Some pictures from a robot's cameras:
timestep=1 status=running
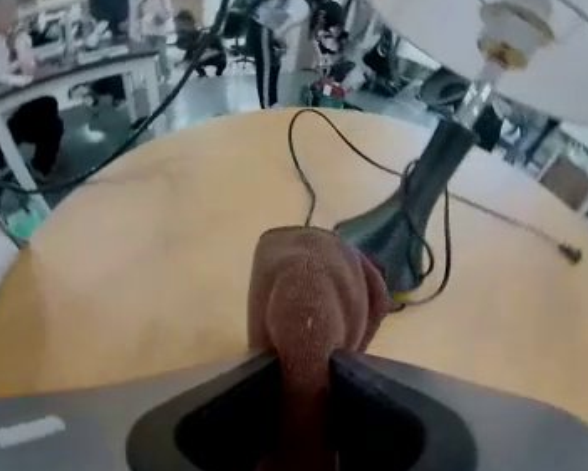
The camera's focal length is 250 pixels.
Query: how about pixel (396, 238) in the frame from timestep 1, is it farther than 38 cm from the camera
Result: No
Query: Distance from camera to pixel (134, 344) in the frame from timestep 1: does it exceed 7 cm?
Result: Yes
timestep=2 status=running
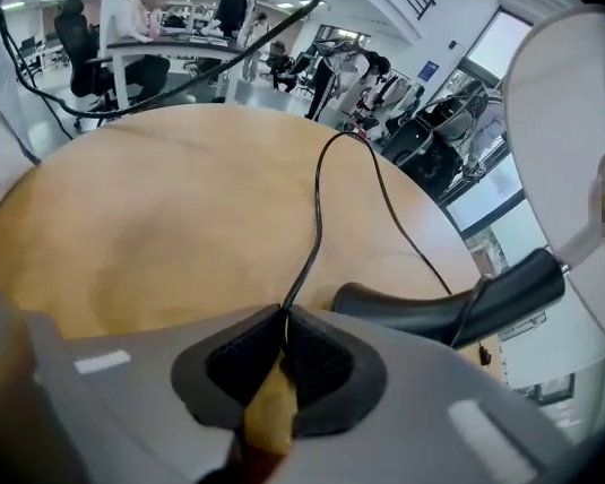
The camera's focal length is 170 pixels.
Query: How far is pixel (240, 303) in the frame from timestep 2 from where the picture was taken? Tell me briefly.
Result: About 10.5 cm.
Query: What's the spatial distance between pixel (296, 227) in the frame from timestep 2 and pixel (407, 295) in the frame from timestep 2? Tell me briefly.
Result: Straight line: 15.0 cm.
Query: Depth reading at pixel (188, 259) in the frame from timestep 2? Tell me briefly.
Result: Close to 10.0 cm.
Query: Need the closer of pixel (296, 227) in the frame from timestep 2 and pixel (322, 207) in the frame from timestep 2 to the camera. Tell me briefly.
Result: I'd say pixel (296, 227) in the frame from timestep 2.
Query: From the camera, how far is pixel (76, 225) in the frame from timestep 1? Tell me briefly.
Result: About 21.8 cm from the camera.
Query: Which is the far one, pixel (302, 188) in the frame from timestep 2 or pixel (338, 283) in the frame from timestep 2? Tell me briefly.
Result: Pixel (302, 188) in the frame from timestep 2 is further away.
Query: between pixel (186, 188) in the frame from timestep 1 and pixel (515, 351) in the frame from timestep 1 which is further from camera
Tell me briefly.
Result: Pixel (186, 188) in the frame from timestep 1 lies farther out.
